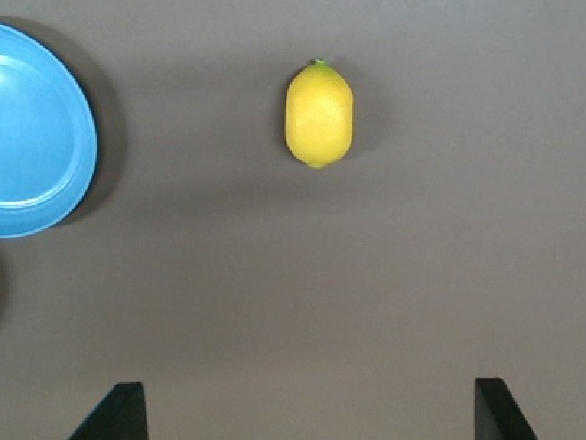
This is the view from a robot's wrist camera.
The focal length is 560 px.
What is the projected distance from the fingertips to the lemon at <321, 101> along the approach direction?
Roughly 30.1 centimeters
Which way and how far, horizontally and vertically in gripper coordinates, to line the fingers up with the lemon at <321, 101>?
0.8 centimeters left, 9.2 centimeters up
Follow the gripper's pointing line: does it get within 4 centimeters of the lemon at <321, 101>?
No
